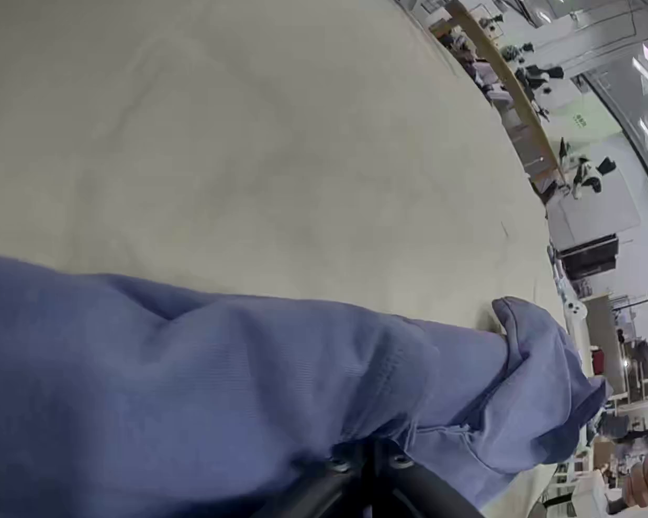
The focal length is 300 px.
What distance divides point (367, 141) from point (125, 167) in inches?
5.36

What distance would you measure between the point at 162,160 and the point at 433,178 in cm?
19.3

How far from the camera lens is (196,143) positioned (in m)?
0.101

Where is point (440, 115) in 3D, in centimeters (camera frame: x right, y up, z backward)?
(13.3, 17.8, -31.8)

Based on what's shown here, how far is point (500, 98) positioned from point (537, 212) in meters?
3.897

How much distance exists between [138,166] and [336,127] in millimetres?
110

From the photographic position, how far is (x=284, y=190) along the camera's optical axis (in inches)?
4.68

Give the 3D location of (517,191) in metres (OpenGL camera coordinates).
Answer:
(0.387, 0.154, -0.519)

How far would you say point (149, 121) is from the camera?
0.299ft

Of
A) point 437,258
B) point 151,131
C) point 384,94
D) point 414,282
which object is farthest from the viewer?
point 384,94

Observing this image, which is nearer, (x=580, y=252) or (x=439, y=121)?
(x=439, y=121)

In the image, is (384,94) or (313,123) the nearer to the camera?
(313,123)

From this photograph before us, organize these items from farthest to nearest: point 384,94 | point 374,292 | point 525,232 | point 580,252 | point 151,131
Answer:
point 580,252
point 525,232
point 384,94
point 374,292
point 151,131

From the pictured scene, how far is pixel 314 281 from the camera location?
0.113 meters

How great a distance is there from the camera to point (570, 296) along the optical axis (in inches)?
24.04

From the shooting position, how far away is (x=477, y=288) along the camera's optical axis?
20.8 centimetres

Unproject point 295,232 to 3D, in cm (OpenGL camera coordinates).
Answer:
(-1.1, 1.0, -11.5)

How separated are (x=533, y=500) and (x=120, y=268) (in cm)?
39.5

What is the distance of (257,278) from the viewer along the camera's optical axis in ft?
0.322

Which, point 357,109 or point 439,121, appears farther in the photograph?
point 439,121

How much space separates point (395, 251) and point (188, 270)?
0.342 feet

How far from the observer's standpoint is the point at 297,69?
16.0cm

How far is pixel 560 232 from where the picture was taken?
3671mm
